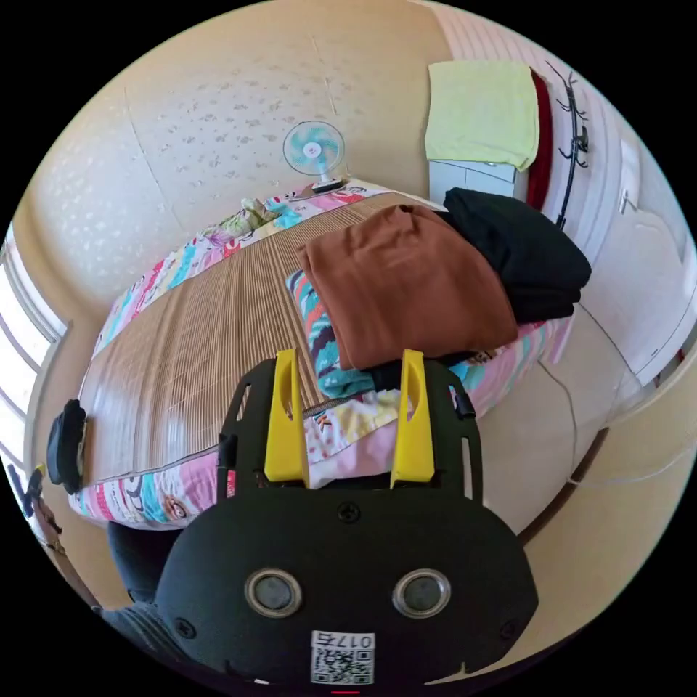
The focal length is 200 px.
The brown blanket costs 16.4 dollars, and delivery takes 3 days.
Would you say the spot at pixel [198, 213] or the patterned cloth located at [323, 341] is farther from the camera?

The spot at pixel [198, 213] sits farther back.

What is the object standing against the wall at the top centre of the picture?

It is an electric fan with pale blue blades.

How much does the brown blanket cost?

16.4 dollars

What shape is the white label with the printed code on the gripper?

The label is roughly rectangular.

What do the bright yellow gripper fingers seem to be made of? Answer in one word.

Plastic

